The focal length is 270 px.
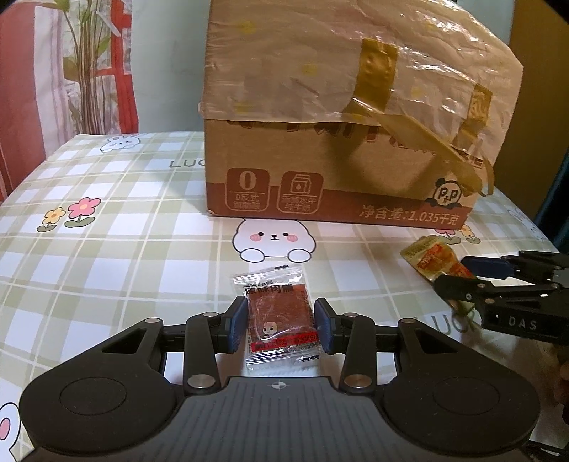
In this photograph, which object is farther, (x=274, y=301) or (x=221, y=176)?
(x=221, y=176)

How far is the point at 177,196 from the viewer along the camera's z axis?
10.14 inches

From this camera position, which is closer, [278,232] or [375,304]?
[375,304]

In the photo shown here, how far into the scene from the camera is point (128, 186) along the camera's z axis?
26.5cm

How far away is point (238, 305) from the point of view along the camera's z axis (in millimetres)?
127

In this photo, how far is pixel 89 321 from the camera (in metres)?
0.142

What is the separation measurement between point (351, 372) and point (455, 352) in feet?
0.117

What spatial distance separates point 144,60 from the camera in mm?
773

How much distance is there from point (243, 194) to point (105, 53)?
0.603 meters

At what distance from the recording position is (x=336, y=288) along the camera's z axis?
0.193 meters

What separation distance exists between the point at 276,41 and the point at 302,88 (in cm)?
3.9

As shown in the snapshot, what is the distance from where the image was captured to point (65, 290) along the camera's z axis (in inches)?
6.08

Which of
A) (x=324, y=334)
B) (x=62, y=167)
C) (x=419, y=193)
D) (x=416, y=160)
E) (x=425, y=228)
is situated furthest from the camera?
(x=62, y=167)

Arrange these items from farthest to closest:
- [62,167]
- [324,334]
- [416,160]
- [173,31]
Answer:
[173,31]
[62,167]
[416,160]
[324,334]

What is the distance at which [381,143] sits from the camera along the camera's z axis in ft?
0.637

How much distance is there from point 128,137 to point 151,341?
42.3 centimetres

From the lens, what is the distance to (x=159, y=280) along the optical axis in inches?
7.05

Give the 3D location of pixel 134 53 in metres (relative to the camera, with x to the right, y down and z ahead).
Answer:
(-0.556, -0.722, 0.716)

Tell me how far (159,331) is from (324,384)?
0.060m

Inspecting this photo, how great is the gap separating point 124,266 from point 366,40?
24.4cm

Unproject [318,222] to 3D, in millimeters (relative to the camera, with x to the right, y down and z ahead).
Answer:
(36, -18, 250)

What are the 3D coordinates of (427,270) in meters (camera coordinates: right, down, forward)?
(0.130, 0.026, 0.208)

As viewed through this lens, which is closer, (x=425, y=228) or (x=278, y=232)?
(x=278, y=232)
